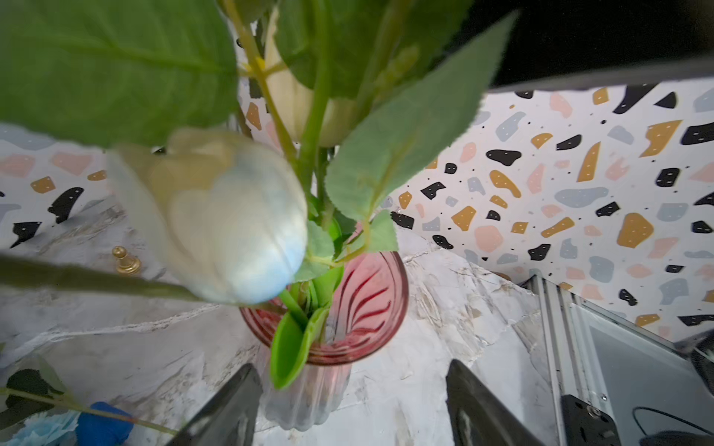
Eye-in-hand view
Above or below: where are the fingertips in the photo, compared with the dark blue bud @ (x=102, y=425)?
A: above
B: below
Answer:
A
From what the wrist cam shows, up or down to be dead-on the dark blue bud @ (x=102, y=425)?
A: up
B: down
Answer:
B
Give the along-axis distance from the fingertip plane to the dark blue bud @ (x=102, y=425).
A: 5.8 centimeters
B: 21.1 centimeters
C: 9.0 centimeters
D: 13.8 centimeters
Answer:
A
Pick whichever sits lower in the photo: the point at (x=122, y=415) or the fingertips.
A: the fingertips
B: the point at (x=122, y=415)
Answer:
B
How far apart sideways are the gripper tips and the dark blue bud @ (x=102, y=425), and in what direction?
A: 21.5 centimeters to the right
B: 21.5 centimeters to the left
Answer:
B
